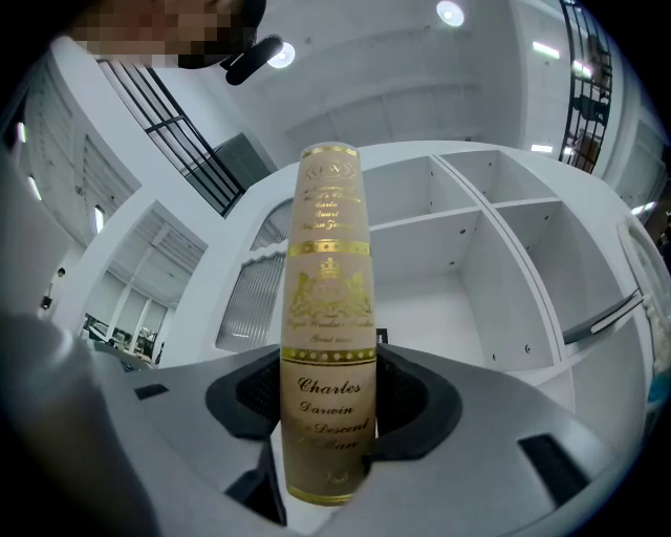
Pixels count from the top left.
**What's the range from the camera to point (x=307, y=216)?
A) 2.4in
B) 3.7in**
B

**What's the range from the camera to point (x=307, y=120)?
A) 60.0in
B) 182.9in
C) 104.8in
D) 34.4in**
C

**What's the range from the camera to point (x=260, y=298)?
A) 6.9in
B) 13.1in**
B

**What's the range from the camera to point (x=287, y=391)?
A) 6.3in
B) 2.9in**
B

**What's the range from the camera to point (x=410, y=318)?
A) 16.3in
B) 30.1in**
A

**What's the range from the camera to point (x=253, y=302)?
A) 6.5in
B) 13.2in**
B

